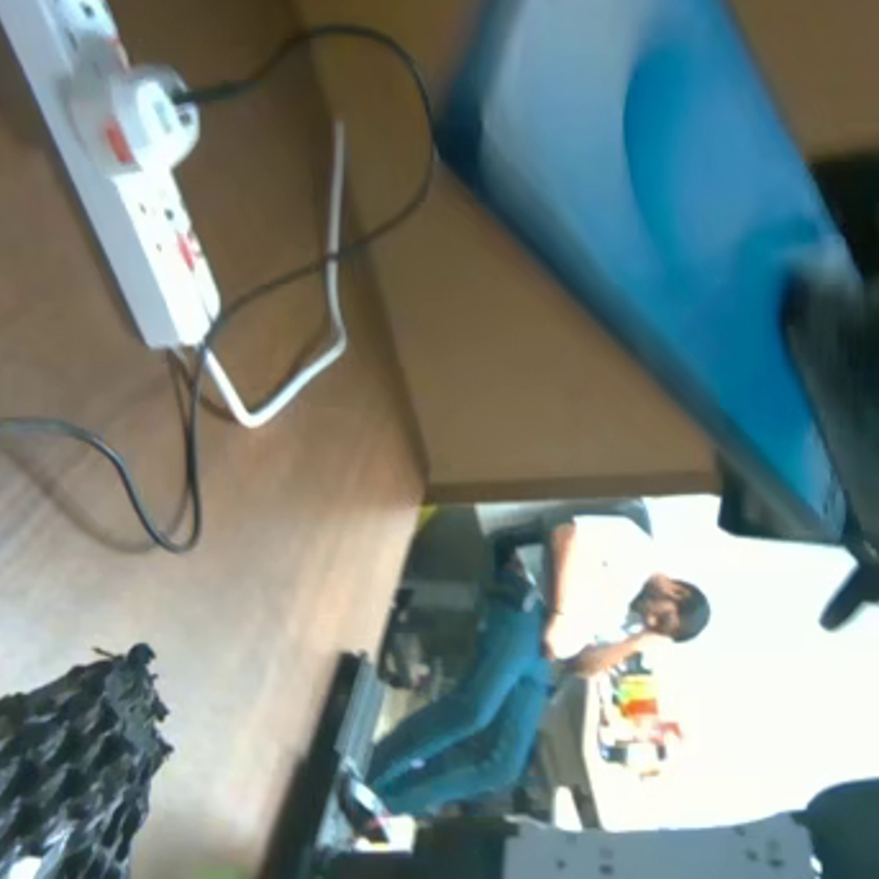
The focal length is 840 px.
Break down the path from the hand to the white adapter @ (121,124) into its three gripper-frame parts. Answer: Left: 21.3 cm, up: 2.4 cm and forward: 35.3 cm.
